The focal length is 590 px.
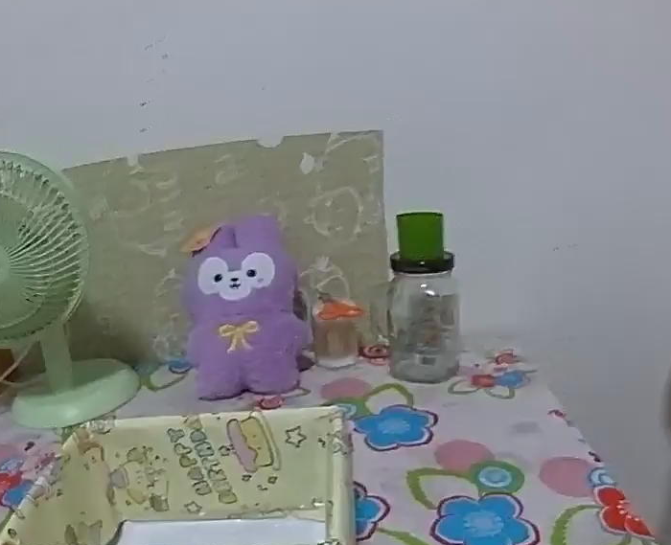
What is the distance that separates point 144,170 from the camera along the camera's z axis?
0.740 metres

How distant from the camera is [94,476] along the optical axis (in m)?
0.384

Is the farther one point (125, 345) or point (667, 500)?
point (667, 500)

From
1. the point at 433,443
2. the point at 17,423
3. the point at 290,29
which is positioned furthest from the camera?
the point at 290,29

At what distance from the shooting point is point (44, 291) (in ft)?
1.826

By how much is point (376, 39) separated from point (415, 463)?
512 millimetres

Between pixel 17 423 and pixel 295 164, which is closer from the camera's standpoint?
pixel 17 423

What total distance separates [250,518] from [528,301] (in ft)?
1.715

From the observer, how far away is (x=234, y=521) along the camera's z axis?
404 millimetres

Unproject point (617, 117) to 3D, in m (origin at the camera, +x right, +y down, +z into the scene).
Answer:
(0.379, -0.229, 0.729)

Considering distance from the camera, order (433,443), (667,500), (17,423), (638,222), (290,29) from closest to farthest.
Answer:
(433,443) < (17,423) < (290,29) < (638,222) < (667,500)

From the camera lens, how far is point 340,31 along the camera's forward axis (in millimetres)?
706

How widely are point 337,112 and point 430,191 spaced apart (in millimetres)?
155

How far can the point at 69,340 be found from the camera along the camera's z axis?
78.4 centimetres

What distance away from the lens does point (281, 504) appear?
40.3cm

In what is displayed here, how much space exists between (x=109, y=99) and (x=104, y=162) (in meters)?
0.085

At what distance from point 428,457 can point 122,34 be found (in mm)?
633

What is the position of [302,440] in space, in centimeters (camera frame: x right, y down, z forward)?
(-2.3, 11.5, 39.5)

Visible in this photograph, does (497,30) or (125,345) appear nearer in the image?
(497,30)

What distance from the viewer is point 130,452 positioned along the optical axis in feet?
1.307

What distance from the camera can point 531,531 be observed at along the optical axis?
0.384 metres

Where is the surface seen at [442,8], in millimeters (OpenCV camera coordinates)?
(132, -346, 699)

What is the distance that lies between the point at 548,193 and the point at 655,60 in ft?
0.859
